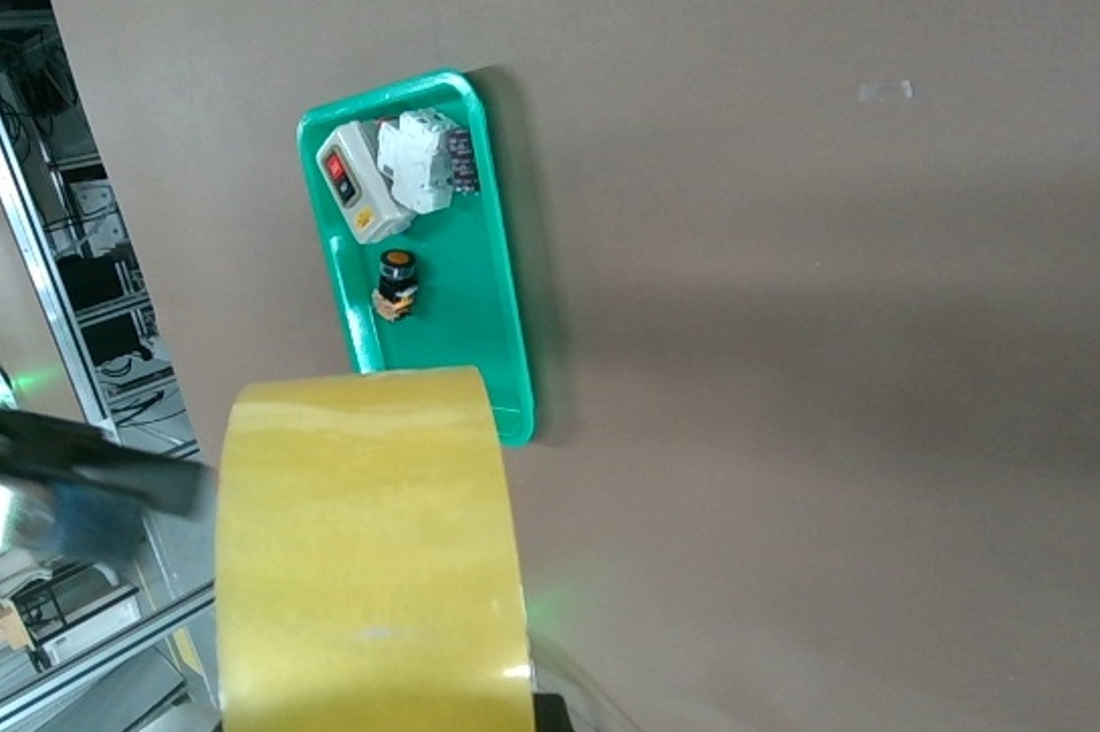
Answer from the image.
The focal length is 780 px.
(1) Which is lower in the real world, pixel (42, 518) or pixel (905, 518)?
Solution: The one that's lower is pixel (905, 518).
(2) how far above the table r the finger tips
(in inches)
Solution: The tool tip's height over the table is 17.4 inches.
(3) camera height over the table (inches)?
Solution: The lens's height over the table is 20.0 inches.
